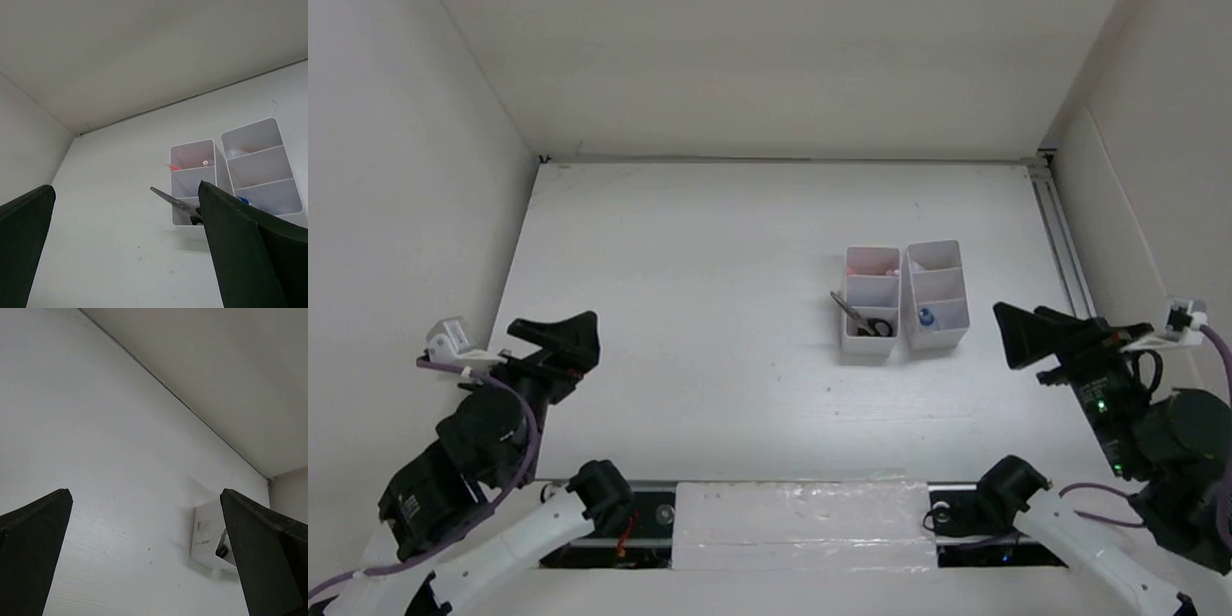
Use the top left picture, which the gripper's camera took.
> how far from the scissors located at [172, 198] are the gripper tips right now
Close to 35.5 cm.
